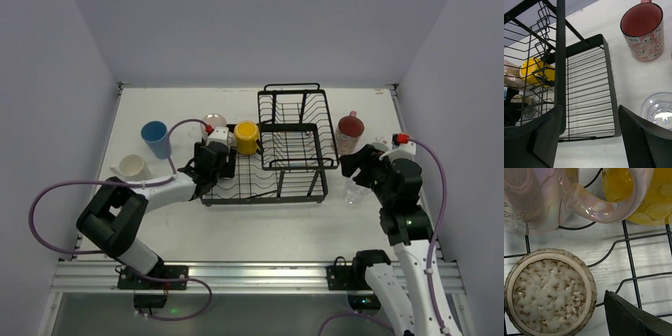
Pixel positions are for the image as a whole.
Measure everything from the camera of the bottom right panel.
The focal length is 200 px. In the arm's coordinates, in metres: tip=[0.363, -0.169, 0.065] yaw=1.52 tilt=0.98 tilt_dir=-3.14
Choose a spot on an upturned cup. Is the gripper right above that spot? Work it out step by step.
Upturned cup: pixel (550, 294)
Spot straight below the gripper: (553, 306)
Error right in the picture: about -0.001 m
Error up in the picture: about 0.008 m
Picture right, in the arm's axes = (cos(yaw), sin(yaw)) = (cos(1.52), sin(1.52)) = (0.051, 0.999)
Picture up, in the arm's axes = (-sin(yaw), cos(yaw)) = (-0.999, 0.051)
Move = error right * picture right + error up * picture up = -0.001 * (0.051, 0.999) + 0.008 * (-0.999, 0.051) = (-0.008, -0.001) m
New position = tip + move = (0.363, -0.169) + (-0.008, -0.001) = (0.355, -0.170) m
Length of the move = sqrt((-0.008)^2 + (-0.001)^2) = 0.008 m
Lined up (within 0.02 m)? 0.008 < 0.02, so yes
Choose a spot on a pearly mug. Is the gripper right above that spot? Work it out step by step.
Pearly mug: pixel (525, 186)
Spot straight below the gripper: (553, 306)
Error right in the picture: about -0.009 m
Error up in the picture: about 0.063 m
Picture right, in the arm's axes = (cos(yaw), sin(yaw)) = (cos(1.52), sin(1.52)) = (0.051, 0.999)
Picture up, in the arm's axes = (-sin(yaw), cos(yaw)) = (-0.999, 0.051)
Move = error right * picture right + error up * picture up = -0.009 * (0.051, 0.999) + 0.063 * (-0.999, 0.051) = (-0.063, -0.006) m
New position = tip + move = (0.363, -0.169) + (-0.063, -0.006) = (0.300, -0.175) m
Length of the move = sqrt((-0.063)^2 + (-0.006)^2) = 0.063 m
Lined up (within 0.02 m)? 0.063 >= 0.02, so no
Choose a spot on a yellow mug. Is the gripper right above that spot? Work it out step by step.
Yellow mug: pixel (667, 175)
Spot straight below the gripper: (553, 306)
Error right in the picture: about 0.066 m
Error up in the picture: about 0.070 m
Picture right, in the arm's axes = (cos(yaw), sin(yaw)) = (cos(1.52), sin(1.52)) = (0.051, 0.999)
Picture up, in the arm's axes = (-sin(yaw), cos(yaw)) = (-0.999, 0.051)
Move = error right * picture right + error up * picture up = 0.066 * (0.051, 0.999) + 0.070 * (-0.999, 0.051) = (-0.067, 0.070) m
New position = tip + move = (0.363, -0.169) + (-0.067, 0.070) = (0.296, -0.099) m
Length of the move = sqrt((-0.067)^2 + 0.070^2) = 0.097 m
Lined up (within 0.02 m)? 0.097 >= 0.02, so no
